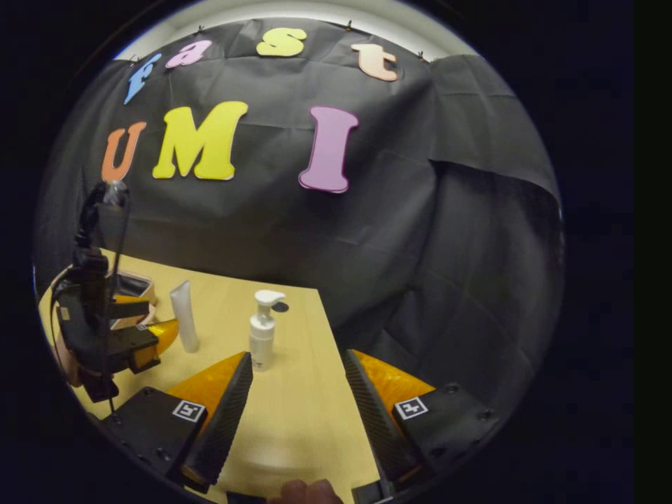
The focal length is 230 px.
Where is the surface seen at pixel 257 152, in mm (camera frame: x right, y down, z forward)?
(-239, -381, 669)

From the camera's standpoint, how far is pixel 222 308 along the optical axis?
1.910 ft

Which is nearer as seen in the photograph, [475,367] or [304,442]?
[304,442]

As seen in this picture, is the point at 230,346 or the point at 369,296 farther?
the point at 369,296

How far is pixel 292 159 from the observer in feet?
2.271

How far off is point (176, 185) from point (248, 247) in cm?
39.1

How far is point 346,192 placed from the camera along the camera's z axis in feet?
2.587

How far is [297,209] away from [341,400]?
2.144ft

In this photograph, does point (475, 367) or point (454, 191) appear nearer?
point (475, 367)

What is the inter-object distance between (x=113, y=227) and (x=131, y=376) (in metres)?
0.769

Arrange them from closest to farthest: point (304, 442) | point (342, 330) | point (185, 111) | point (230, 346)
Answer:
1. point (304, 442)
2. point (230, 346)
3. point (185, 111)
4. point (342, 330)

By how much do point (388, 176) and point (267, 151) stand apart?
45.1 cm

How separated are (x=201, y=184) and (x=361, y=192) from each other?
567mm

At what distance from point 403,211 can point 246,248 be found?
624 mm

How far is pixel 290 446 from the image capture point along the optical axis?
229 mm

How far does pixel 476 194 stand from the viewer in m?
0.724

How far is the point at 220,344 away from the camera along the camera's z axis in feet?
1.421

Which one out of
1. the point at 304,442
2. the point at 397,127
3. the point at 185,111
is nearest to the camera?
the point at 304,442

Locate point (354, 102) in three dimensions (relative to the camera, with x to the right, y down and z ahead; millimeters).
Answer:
(102, -623, 680)

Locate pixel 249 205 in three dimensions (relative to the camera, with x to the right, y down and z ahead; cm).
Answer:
(-28.2, -18.5, 72.2)

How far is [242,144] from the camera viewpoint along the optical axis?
25.70 inches

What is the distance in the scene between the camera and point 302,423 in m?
0.287

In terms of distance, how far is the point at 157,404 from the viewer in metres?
0.046
